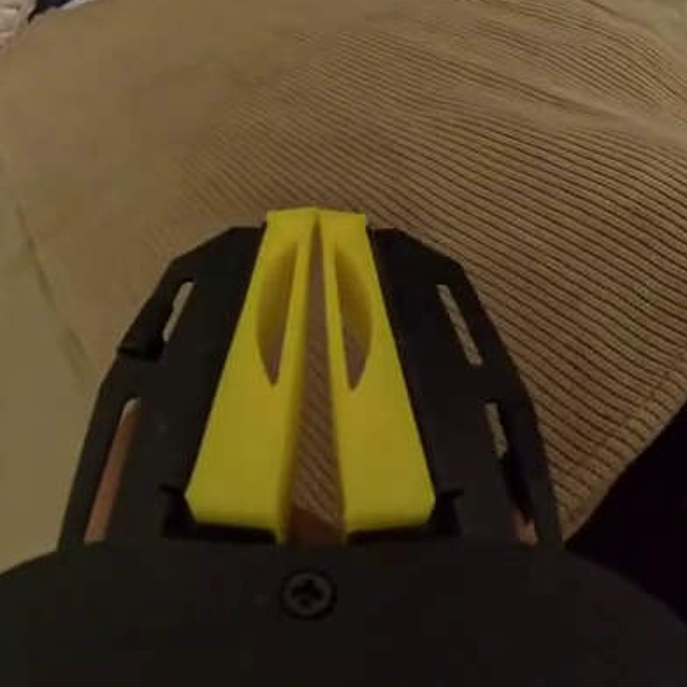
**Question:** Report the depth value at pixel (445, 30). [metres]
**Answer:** 0.472 metres

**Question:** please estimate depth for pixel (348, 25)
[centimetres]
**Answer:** 51.5 centimetres

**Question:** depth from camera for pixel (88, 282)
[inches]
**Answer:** 15.6 inches

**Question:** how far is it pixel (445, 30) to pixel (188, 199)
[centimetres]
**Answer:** 34.4 centimetres

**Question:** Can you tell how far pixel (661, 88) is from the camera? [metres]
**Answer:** 0.380 metres

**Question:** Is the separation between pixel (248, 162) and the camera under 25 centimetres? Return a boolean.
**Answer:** false

